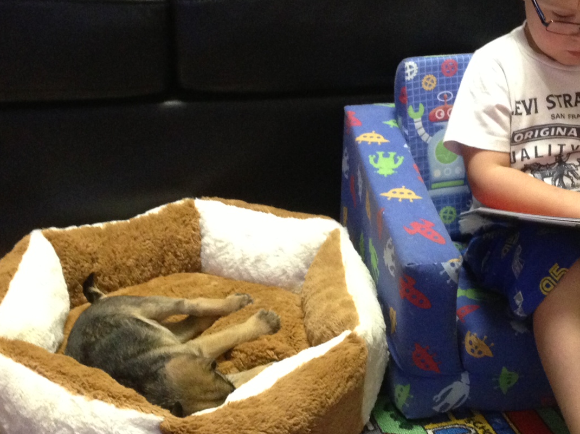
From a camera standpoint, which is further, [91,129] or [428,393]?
[91,129]

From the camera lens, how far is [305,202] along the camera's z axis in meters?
1.77

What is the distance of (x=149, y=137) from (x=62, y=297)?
34 cm

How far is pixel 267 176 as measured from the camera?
5.64ft

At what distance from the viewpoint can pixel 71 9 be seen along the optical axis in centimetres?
150

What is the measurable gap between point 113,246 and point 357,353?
1.72 feet

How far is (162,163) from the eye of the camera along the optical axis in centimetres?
166

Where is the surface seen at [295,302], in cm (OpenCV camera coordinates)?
(1, 14, 152)

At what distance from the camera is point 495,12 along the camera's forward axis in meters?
1.62

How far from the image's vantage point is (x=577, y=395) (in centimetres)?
122

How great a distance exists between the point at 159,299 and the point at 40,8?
1.65 ft

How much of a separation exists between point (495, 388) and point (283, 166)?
2.00 ft

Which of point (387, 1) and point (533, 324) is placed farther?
point (387, 1)

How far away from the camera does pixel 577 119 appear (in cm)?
131

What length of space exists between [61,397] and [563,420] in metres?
0.73

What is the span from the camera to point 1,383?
3.97 feet

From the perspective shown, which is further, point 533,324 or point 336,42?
point 336,42

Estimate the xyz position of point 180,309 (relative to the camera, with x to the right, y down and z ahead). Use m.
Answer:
(-0.17, 0.14, 1.42)

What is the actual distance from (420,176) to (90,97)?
58cm

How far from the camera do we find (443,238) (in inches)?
50.3

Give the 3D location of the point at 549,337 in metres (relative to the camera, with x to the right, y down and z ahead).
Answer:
(0.36, 0.17, 1.23)
